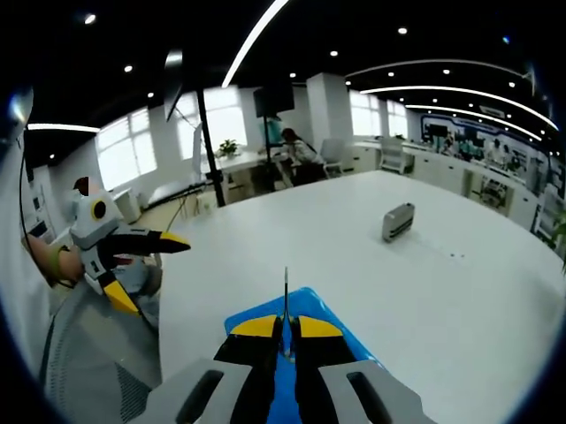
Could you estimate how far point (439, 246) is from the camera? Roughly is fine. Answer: 335 mm or so.
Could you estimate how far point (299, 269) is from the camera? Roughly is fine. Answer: 350 mm or so.
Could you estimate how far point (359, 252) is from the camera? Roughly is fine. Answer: 374 mm or so.
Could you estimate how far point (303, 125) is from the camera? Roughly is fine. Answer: 4156 mm or so.
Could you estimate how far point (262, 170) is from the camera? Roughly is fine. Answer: 2744 mm or so.
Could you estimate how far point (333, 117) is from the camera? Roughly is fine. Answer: 3331 mm or so.
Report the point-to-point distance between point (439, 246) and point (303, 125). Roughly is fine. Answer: 4604 mm or so.
